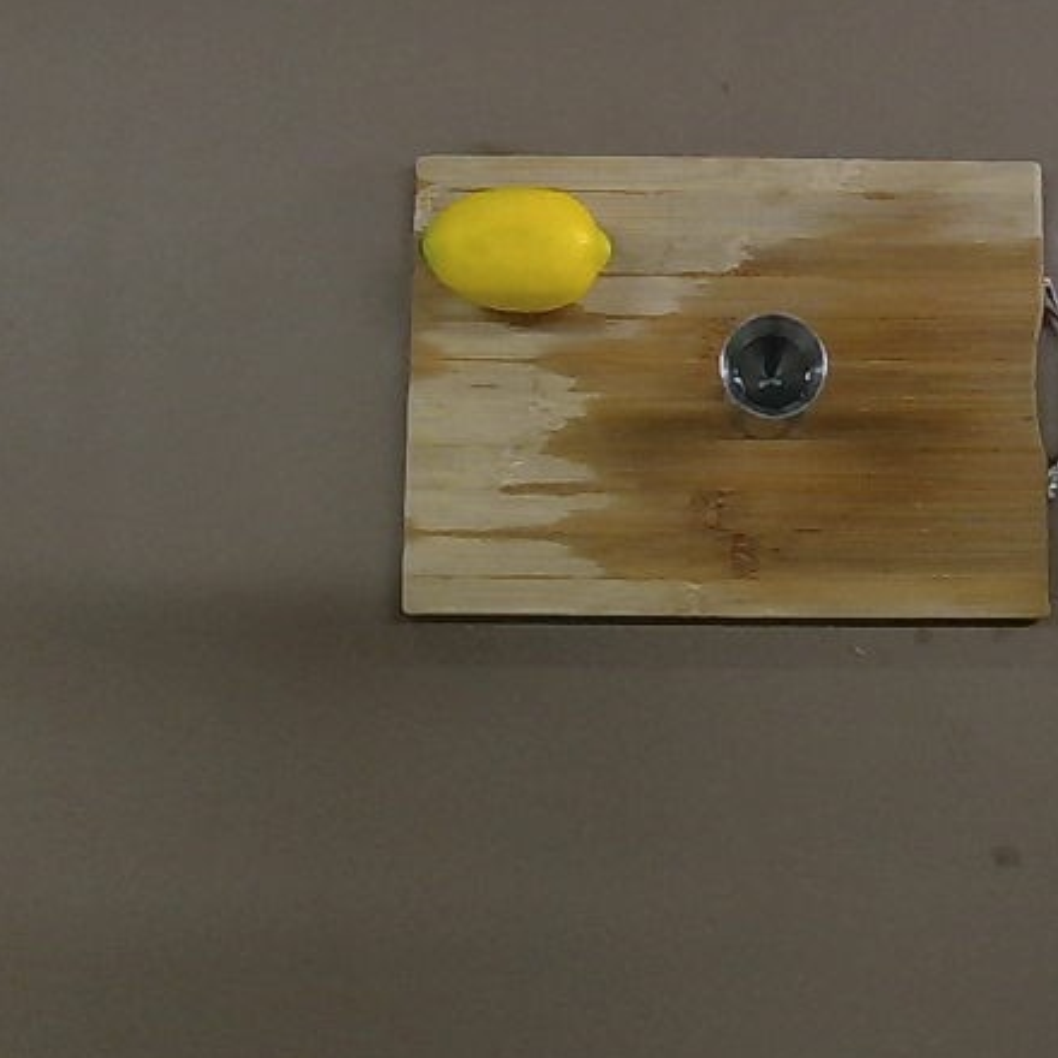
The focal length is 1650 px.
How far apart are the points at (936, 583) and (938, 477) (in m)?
0.055
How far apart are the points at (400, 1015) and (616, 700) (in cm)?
19.1
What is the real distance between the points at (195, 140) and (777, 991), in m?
0.546
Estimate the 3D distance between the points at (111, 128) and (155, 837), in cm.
37.7
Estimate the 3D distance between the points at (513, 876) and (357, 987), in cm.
9.5
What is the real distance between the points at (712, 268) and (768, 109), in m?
0.098
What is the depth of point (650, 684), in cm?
85.7
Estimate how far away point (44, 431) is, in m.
0.870
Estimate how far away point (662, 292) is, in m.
0.873
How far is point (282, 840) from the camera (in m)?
0.850
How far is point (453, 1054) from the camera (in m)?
0.830
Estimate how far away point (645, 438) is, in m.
0.861
